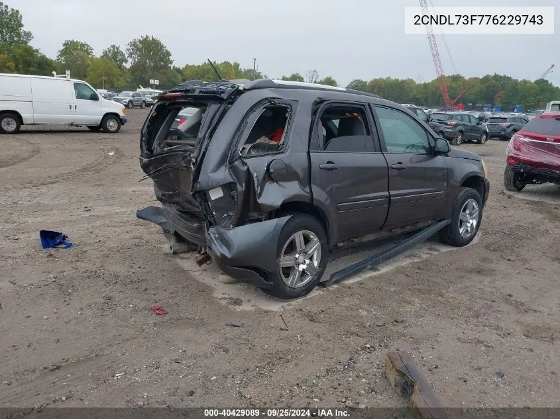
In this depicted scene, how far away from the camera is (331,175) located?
4277mm

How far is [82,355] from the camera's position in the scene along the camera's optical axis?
3.32 metres

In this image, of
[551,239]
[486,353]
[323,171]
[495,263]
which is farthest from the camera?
[551,239]

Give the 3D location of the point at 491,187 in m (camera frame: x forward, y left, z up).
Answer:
(10.50, -4.77, 0.49)

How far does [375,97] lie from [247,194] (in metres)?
2.18

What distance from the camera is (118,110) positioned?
59.7ft

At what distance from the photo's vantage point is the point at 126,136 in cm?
1744

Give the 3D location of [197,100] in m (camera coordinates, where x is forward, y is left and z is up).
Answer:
(4.12, 0.73, 0.97)

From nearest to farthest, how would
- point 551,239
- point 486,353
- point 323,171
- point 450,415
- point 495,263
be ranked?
point 450,415
point 486,353
point 323,171
point 495,263
point 551,239

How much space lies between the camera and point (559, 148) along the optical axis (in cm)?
890

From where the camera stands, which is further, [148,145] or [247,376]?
[148,145]

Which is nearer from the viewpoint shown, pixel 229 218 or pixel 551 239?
pixel 229 218

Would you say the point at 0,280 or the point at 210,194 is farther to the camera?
the point at 0,280

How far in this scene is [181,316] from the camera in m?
3.93

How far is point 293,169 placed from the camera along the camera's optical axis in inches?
156

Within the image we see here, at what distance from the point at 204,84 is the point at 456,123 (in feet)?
62.7

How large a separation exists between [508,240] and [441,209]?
150 cm

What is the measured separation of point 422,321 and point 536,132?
7.28 metres

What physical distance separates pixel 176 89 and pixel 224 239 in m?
1.62

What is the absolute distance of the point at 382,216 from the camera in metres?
4.87

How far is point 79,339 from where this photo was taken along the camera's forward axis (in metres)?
3.52

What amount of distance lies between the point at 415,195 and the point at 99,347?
11.6 ft

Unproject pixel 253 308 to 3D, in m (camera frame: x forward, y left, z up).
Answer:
(4.11, 0.23, -0.87)
